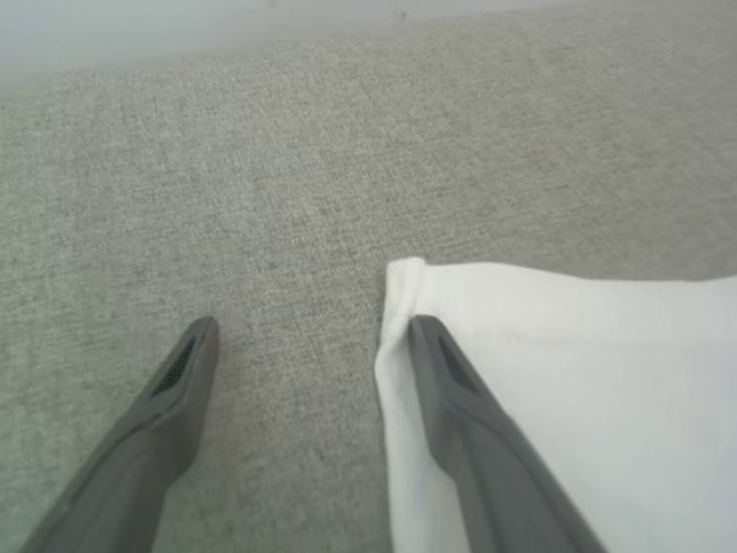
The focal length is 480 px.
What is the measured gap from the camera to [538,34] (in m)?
0.18

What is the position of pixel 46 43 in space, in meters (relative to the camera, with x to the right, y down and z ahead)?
(-0.184, -0.135, 0.256)

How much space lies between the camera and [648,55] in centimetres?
18.5

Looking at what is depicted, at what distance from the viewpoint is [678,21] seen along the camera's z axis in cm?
20.5

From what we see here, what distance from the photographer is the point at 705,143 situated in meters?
0.16

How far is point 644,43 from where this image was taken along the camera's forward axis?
0.620 ft

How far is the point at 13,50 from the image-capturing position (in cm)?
25.2

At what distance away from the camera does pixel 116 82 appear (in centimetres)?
14.3

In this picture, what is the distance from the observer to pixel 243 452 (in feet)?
0.27

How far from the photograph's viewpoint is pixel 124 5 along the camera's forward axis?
0.26 metres

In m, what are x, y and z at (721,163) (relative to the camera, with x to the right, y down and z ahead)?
(0.106, -0.034, 0.155)
